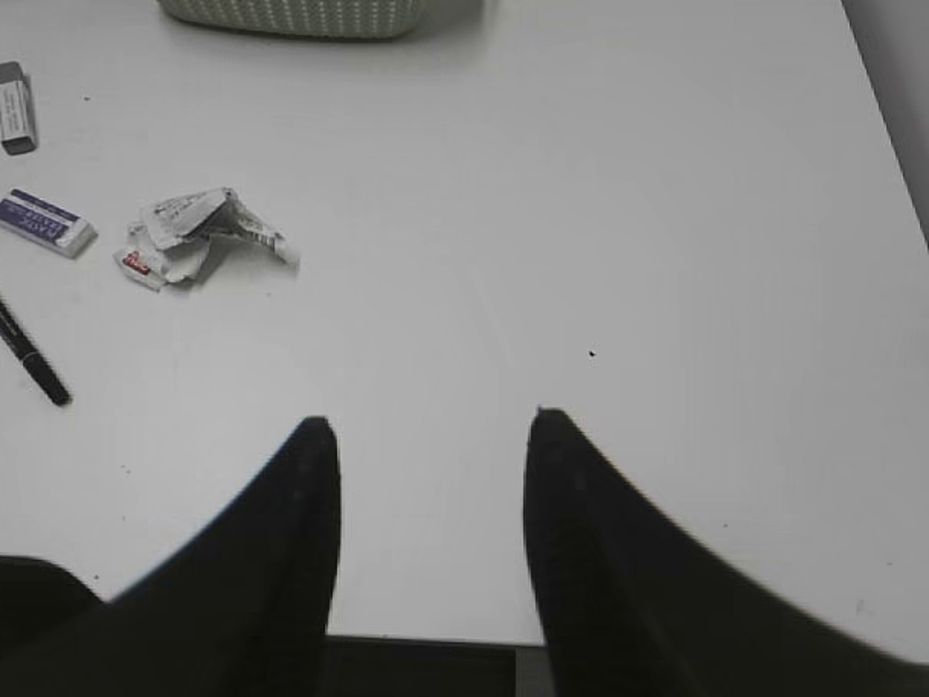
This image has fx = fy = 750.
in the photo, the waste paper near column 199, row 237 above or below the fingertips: above
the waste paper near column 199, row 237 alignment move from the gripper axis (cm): left by 11.2 / down by 4.4
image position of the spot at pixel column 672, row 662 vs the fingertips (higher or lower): lower
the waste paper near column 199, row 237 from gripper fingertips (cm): 28.2
